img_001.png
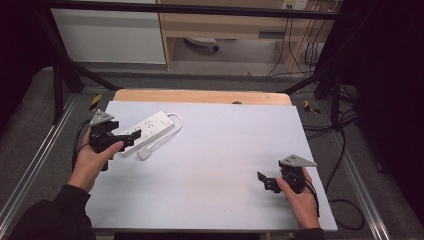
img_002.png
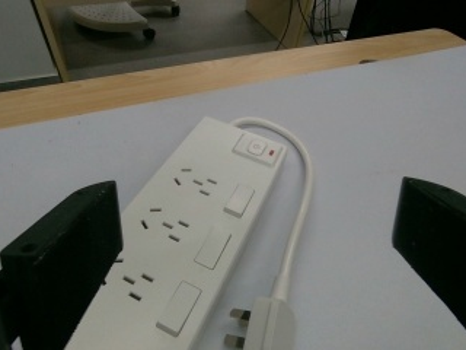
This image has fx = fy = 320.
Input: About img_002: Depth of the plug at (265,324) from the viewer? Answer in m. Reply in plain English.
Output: Approximately 0.173 metres.
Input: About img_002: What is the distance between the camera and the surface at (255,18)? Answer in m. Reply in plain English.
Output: It's about 1.858 metres away.
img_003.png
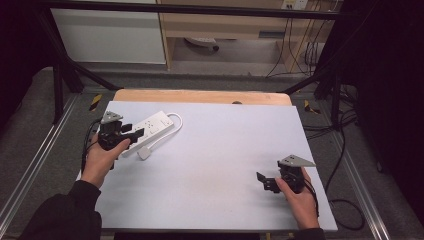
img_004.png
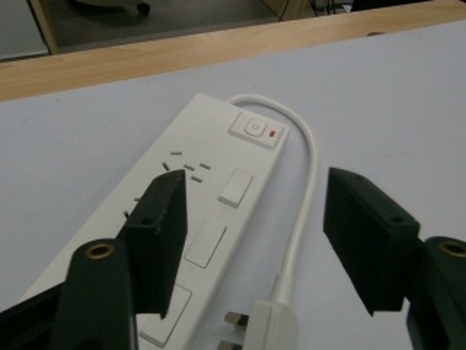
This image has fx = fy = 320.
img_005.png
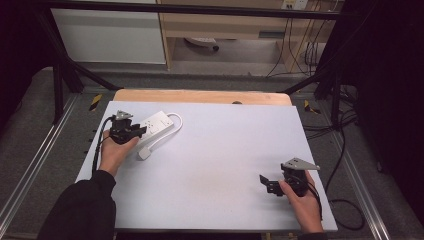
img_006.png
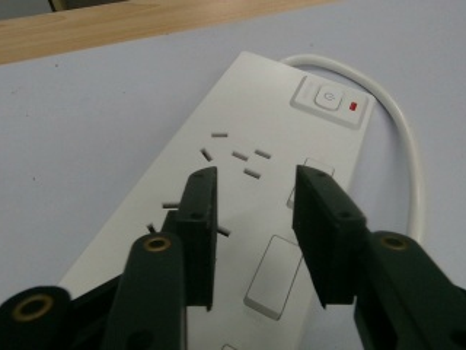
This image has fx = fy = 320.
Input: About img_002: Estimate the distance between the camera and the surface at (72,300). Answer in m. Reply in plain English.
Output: Maybe 0.071 metres.
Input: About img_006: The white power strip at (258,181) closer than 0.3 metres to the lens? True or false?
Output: True
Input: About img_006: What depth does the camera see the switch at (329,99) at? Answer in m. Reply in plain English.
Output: The switch at (329,99) sits about 0.173 metres away.
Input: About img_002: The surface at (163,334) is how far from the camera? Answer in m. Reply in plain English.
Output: It's about 0.173 metres away.
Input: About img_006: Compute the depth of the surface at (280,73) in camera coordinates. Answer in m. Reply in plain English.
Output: Its depth is about 0.187 metres.
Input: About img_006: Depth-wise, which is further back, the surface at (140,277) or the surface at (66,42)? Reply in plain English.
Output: That's the surface at (66,42).
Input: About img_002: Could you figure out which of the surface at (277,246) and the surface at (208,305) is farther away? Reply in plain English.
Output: It would be the surface at (277,246).
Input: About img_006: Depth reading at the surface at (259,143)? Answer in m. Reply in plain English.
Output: Its depth is about 0.156 metres.
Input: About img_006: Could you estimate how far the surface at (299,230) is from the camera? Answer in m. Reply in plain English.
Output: The depth is 0.098 metres.
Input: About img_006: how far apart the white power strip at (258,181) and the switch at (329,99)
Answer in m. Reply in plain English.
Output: Around 0.067 metres, point to point.
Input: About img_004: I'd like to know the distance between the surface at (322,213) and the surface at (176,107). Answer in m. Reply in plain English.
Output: Roughly 0.159 metres.
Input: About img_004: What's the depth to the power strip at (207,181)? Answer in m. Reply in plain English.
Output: Looks like 0.213 metres.
